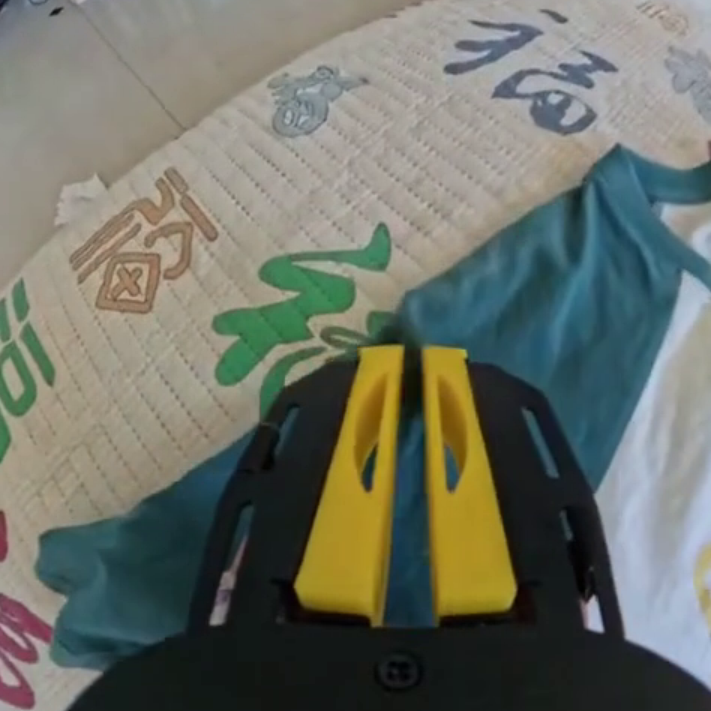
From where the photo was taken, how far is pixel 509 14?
23.3cm

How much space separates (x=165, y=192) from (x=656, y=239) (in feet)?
0.898

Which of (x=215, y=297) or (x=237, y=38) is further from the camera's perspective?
(x=237, y=38)

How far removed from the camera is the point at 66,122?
81.6 cm

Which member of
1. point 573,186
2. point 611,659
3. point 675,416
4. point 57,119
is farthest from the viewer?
point 57,119

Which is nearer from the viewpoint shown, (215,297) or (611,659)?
(611,659)

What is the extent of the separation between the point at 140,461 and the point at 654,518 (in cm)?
24.4

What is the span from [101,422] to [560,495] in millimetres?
202

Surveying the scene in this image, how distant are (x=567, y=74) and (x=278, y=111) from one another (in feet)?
0.627

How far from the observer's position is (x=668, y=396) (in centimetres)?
17.0

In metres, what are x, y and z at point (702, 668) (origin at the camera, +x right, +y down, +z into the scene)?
(0.179, 0.174, 0.137)

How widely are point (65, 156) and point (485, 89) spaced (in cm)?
99.4

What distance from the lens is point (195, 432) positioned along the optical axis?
0.605ft

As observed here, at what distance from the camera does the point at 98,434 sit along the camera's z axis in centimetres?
18.8

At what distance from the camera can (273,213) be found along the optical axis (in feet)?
0.681

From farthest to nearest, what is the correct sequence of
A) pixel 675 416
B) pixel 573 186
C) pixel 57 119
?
pixel 57 119 > pixel 573 186 > pixel 675 416

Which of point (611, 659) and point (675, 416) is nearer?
point (611, 659)

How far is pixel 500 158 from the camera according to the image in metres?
0.204

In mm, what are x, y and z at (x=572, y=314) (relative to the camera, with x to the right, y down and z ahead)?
(99, -19, 176)

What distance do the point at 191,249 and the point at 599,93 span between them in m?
0.269

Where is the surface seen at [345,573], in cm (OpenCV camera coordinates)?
(-0.2, 3.7, 6.6)

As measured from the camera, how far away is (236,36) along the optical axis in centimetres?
82.6

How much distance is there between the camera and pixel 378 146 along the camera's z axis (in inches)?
8.34
